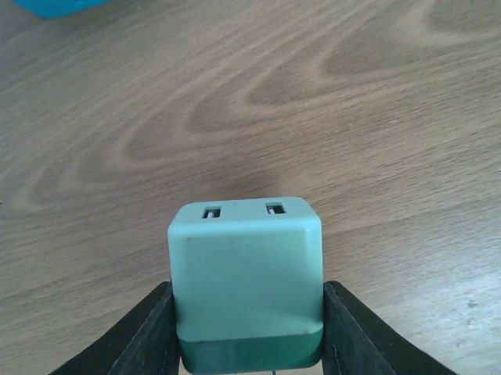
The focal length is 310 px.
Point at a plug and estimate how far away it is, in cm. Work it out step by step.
Position in the image: (246, 257)
Opposite edges: (173, 290), (322, 281)
Size in pixels = √((322 − 173)² + (290 − 281)²) = 149 px
True size ≈ 3.9 cm
Distance = focal length × true size / size in pixels = 310 × 3.9 / 149 = 8.1 cm
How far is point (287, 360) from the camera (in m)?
0.081
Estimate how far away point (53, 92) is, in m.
0.119
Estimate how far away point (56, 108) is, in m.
0.119
